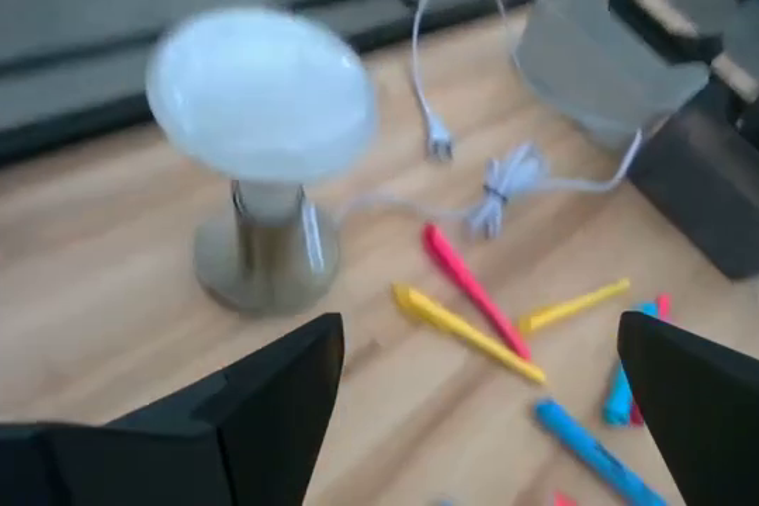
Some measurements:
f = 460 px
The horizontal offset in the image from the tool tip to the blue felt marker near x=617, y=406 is 123 mm right.
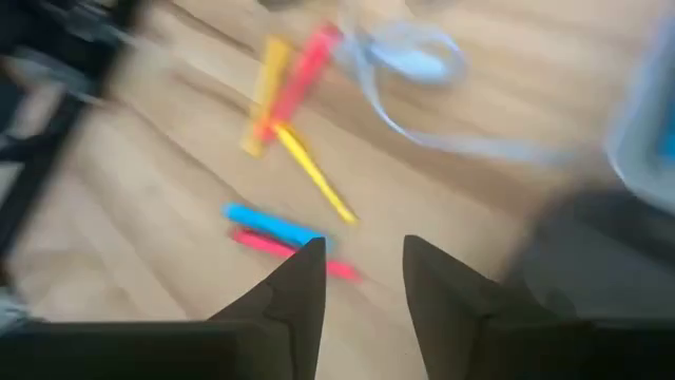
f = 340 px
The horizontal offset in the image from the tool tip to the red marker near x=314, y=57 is 31 mm left.
